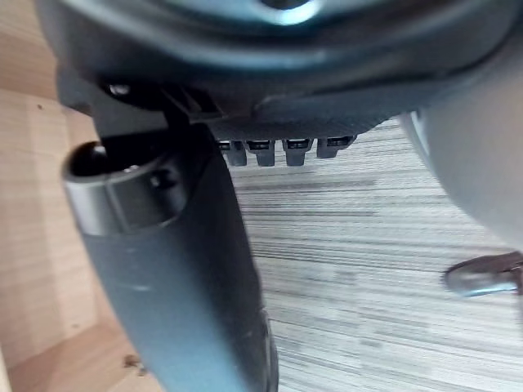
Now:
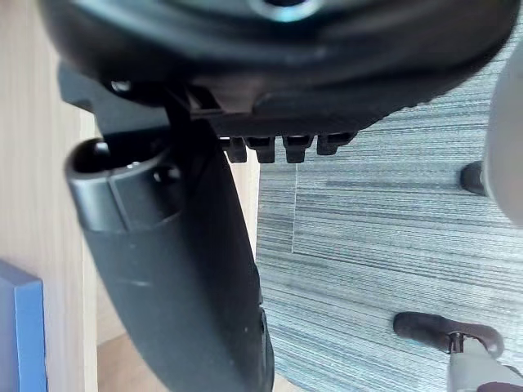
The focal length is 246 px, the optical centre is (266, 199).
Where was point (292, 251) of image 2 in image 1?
hidden
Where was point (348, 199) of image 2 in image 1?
hidden
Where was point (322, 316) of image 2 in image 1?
hidden
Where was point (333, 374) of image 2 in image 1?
hidden
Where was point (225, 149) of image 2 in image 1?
on the gripper
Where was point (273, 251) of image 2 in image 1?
hidden
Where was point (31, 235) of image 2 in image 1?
out of view
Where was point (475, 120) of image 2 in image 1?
hidden
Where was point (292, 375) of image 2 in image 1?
hidden
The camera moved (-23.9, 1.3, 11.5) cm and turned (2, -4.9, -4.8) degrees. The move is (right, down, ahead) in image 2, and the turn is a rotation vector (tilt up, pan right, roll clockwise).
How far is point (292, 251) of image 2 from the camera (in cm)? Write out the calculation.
Match in image 1: hidden, so can't triangulate
Depth by eye: about 68.0 cm
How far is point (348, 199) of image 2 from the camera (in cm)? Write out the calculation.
Match in image 1: hidden, so can't triangulate
Depth by eye: about 60.8 cm
